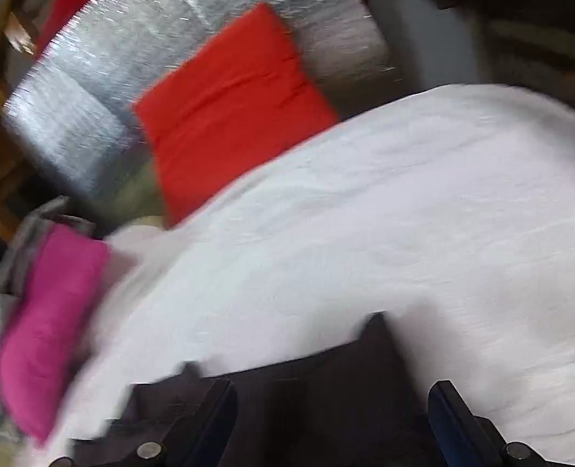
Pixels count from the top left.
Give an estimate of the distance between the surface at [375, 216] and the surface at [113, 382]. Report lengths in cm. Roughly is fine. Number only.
36
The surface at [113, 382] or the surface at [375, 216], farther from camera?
surface at [113, 382]
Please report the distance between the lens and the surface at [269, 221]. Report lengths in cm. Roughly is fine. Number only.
38
